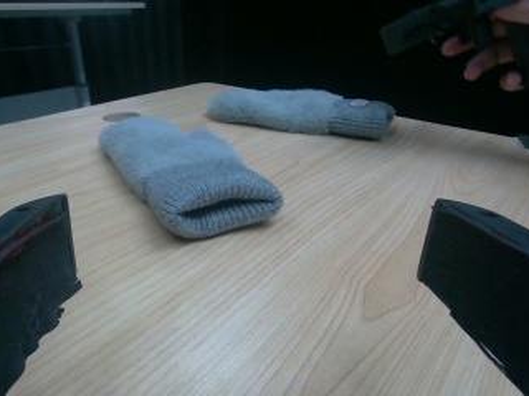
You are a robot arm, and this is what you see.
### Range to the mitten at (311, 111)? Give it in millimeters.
408 millimeters from the camera.

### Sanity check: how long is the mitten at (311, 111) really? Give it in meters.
Maybe 0.211 meters.

